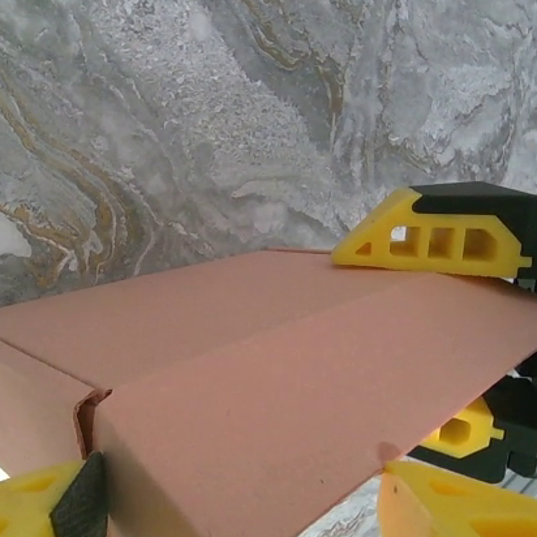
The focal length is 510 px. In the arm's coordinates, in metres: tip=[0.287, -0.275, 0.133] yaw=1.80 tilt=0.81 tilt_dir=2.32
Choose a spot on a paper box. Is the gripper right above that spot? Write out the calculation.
Paper box: at (267, 374)
Where the gripper would land: (239, 489)
Gap right in the picture ≈ 0.015 m
Gap up in the picture ≈ 0.017 m
Picture right, in the arm's axes = (cos(yaw), sin(yaw)) = (cos(1.80), sin(1.80)) = (-0.227, 0.974)
Picture up, in the arm's axes = (-sin(yaw), cos(yaw)) = (-0.974, -0.227)
Move = gap right × picture right + gap up × picture up = 0.015 × (-0.227, 0.974) + 0.017 × (-0.974, -0.227) = (-0.020, 0.011) m
Target = tip + move = (0.287, -0.275) + (-0.020, 0.011) = (0.267, -0.264) m
Length of the move = √((-0.020)² + 0.011²) = 0.023 m
Lined up (within 0.02 m)? 0.023 ≥ 0.02, so no
